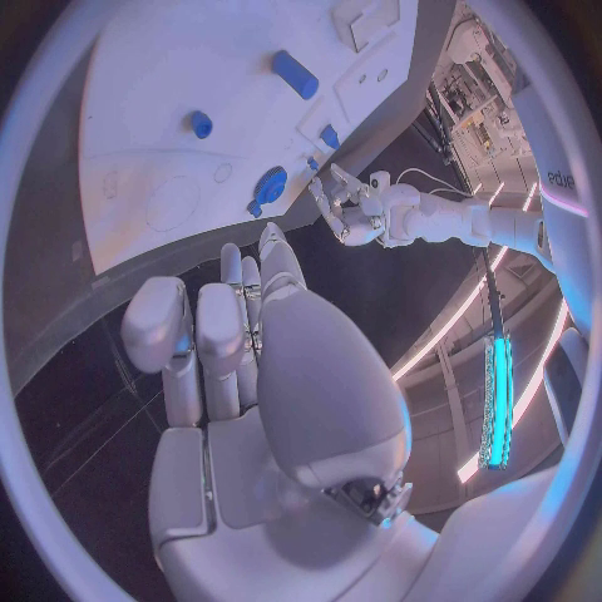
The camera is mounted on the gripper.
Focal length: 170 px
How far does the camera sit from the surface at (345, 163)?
422 millimetres.
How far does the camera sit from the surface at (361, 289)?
929 millimetres.
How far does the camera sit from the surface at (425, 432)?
1662 millimetres.
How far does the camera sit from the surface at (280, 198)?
334 millimetres.
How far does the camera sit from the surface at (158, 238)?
164 millimetres.
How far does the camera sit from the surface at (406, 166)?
530 millimetres.
